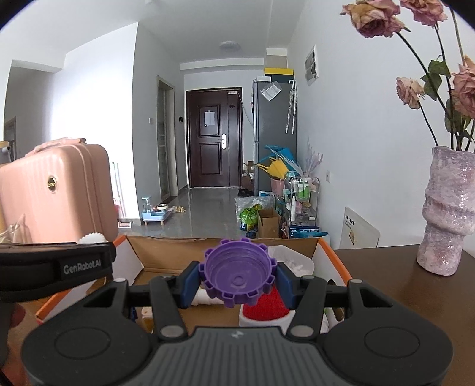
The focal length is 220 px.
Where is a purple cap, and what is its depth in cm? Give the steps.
Pixel: (238, 271)
Opposite edges: (200, 275), (275, 270)
Size in pixels = √((275 - 200)² + (275 - 270)²) = 75 px
Physical size ≈ 4.6 cm
Distance from the camera = focal length · physical size / size in pixels = 220 · 4.6 / 75 = 13.5 cm
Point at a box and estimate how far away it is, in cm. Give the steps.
Pixel: (269, 219)
Opposite edges: (258, 223), (279, 223)
Size in pixels = 279 - 258 = 21 px
Physical size ≈ 20.7 cm
Distance from the camera = focal length · physical size / size in pixels = 220 · 20.7 / 21 = 216.9 cm
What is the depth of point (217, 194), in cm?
413.5
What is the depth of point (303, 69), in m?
2.00
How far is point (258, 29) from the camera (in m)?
2.30
